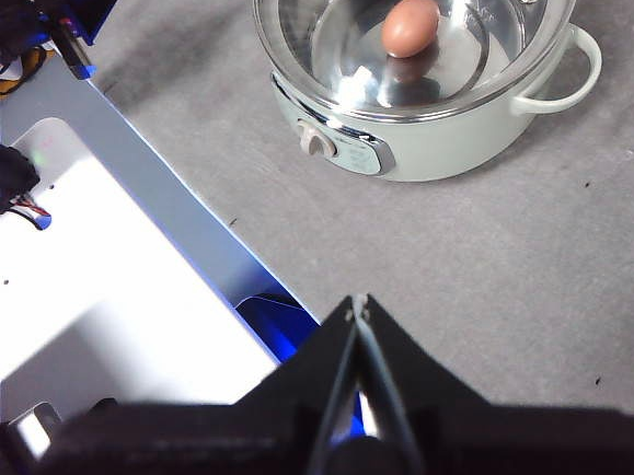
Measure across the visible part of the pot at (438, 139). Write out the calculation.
Real size ≈ 23.2 cm
Edges: (272, 67), (601, 67)
Size in the image = 601 - 272 = 329 px
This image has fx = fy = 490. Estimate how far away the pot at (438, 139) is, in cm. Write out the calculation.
Distance = focal length * real size / size in the image = 490 * 23.2 / 329 = 34.6 cm
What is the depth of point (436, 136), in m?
0.355
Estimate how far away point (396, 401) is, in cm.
8.0
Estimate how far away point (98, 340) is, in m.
0.453
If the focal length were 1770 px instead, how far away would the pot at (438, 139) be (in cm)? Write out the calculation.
Distance = focal length * real size / size in the image = 1770 * 23.2 / 329 = 124.8 cm
